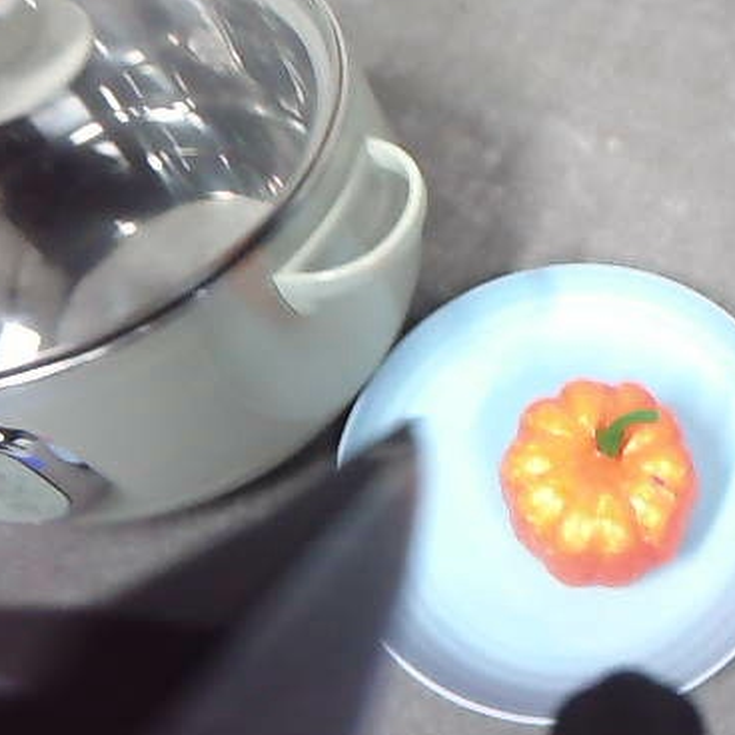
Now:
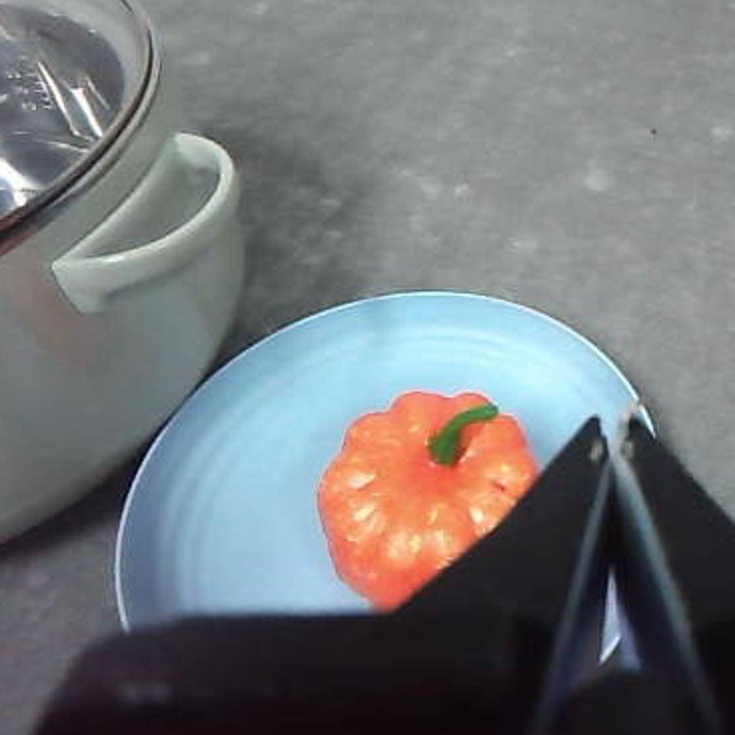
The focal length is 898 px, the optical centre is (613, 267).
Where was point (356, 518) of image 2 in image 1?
[535, 502]
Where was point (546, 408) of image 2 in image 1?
[696, 385]
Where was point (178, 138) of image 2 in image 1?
[370, 143]
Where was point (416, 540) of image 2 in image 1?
[587, 526]
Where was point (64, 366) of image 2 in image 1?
[286, 357]
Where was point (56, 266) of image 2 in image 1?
[278, 279]
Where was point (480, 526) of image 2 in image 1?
[642, 516]
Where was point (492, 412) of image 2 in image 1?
[652, 414]
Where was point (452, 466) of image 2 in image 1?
[616, 458]
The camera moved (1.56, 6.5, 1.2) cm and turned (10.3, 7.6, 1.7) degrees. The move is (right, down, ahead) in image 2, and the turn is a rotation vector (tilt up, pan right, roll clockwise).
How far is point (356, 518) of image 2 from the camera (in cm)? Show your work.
Same point in image 1: (535, 502)
Lens distortion: small
Corrected for the turn = (535, 502) rotated by (-10.3, -7.6, -1.7) degrees = (413, 697)
Shift in y = 697 - 518 = 179 px
Pixels from centre = 697 - 267 = 430 px
Depth = (focal length · move down - pixels from centre · move ahead) / shift = (898 · 6.5 - 430 · 1.2) / 179 = (5837 - 516) / 179 = 5321 / 179 = 29.7 cm
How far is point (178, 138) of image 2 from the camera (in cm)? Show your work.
Same point in image 1: (370, 143)
Lens distortion: small
Corrected for the turn = (370, 143) rotated by (-10.3, -7.6, -1.7) degrees = (238, 313)
Shift in y = 313 - 138 = 175 px
Pixels from centre = 313 - 267 = 46 px
Depth = (focal length · move down - pixels from centre · move ahead) / shift = (898 · 6.5 - 46 · 1.2) / 175 = (5837 - 55.2) / 175 = 5781.8 / 175 = 33.0 cm
